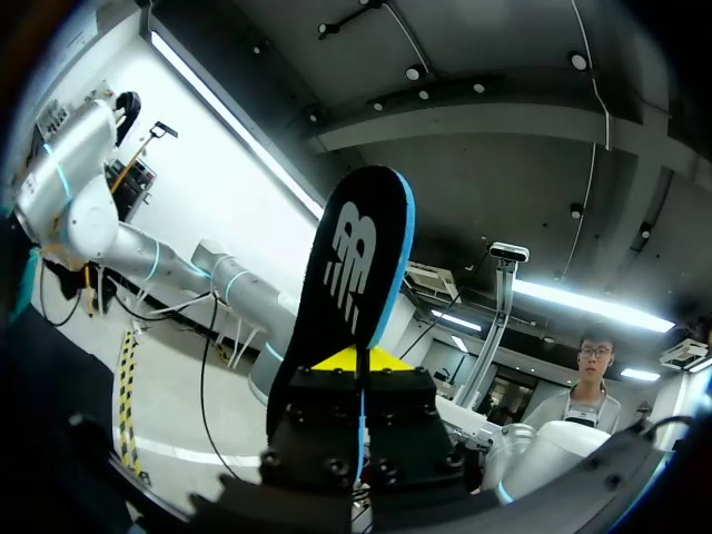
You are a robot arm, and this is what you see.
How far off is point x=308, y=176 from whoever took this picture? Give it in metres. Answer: 3.068 metres.
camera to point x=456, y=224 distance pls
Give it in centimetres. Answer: 324.0 centimetres.
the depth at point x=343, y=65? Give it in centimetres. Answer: 180.3 centimetres.
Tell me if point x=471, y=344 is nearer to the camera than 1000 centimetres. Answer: Yep.
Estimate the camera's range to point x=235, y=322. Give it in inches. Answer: 119.4 inches.
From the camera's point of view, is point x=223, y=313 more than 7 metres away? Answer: Nope.
